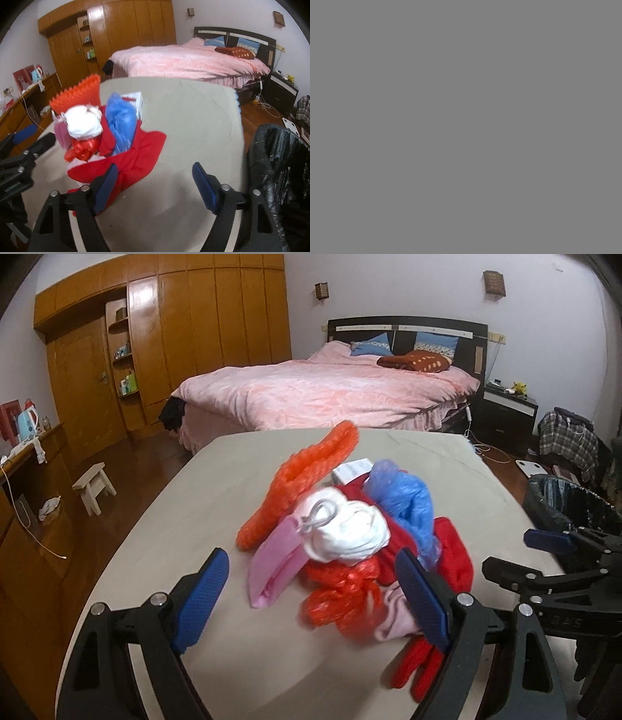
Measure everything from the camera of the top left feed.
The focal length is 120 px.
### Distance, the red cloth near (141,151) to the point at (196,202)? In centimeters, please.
10 cm.

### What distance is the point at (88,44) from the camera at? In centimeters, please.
207 cm.

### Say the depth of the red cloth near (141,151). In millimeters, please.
173 mm.

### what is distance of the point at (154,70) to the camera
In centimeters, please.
57 cm.

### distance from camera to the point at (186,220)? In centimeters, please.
11 cm.

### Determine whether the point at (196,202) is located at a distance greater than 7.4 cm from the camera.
Yes.

